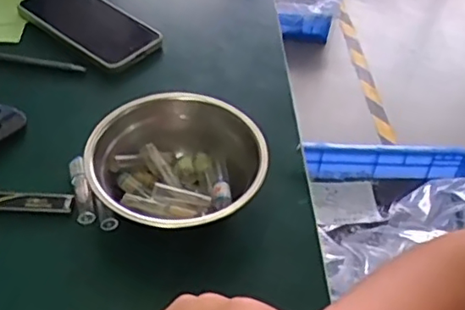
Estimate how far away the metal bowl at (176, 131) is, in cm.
43.8
